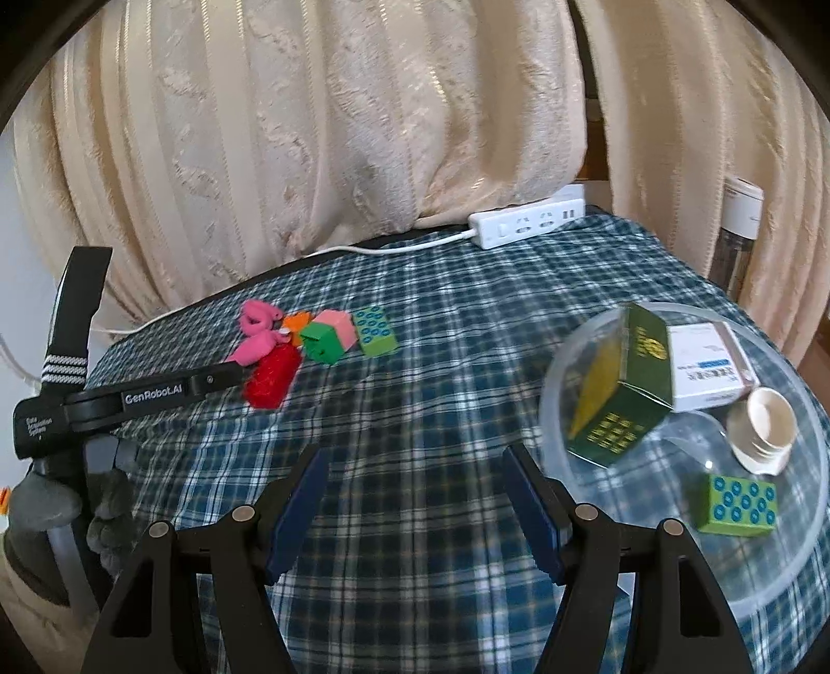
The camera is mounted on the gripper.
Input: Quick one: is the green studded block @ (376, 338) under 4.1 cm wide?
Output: Yes.
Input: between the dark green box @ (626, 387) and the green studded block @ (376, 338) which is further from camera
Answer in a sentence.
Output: Of the two, the dark green box @ (626, 387) and the green studded block @ (376, 338), the farther is the green studded block.
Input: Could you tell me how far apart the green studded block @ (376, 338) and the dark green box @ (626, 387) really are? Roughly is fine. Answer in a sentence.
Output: The 3D distance between the green studded block @ (376, 338) and the dark green box @ (626, 387) comes to 20 cm.
